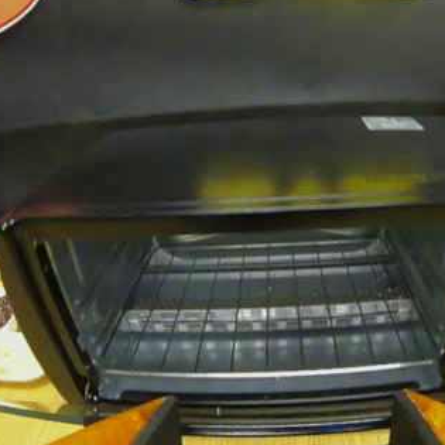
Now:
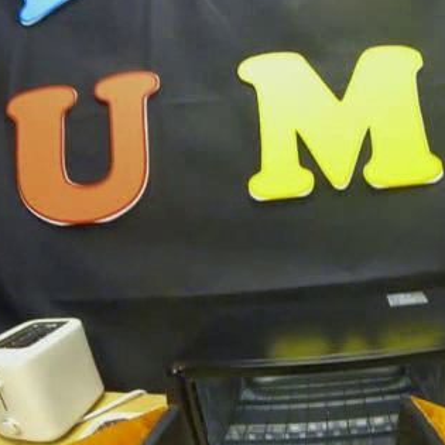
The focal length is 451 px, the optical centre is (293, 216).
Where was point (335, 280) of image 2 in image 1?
[285, 108]
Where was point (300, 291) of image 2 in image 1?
[237, 121]
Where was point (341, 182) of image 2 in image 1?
out of view
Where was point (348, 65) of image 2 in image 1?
out of view
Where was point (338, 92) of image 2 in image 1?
out of view
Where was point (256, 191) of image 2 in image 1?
out of view
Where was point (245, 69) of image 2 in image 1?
out of view
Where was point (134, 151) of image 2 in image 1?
out of view
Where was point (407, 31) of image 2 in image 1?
out of view
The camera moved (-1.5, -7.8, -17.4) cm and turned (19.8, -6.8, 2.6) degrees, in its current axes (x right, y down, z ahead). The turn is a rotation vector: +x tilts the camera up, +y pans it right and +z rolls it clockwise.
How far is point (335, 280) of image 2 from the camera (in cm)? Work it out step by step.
In image 1: (285, 108)
Lens distortion: too large to triangulate
Depth: about 72.7 cm
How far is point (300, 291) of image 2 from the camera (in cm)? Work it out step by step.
In image 1: (237, 121)
Lens distortion: too large to triangulate
Depth: about 72.1 cm
